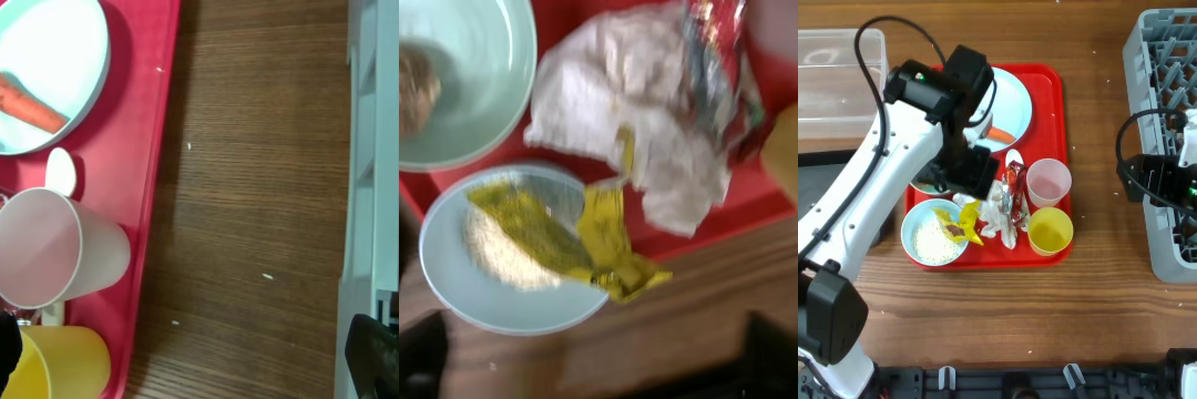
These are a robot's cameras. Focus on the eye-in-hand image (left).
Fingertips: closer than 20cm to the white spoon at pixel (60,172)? No.
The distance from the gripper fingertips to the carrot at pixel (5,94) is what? 32.6cm.
